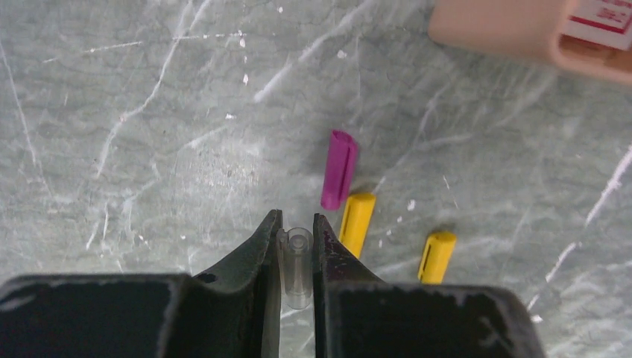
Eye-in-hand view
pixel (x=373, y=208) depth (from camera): 182 millimetres.
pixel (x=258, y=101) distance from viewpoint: 158 millimetres.
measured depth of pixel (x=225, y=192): 182 millimetres.
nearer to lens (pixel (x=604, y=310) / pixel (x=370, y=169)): Pixel (x=370, y=169).
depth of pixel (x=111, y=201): 188 millimetres.
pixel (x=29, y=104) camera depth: 164 millimetres.
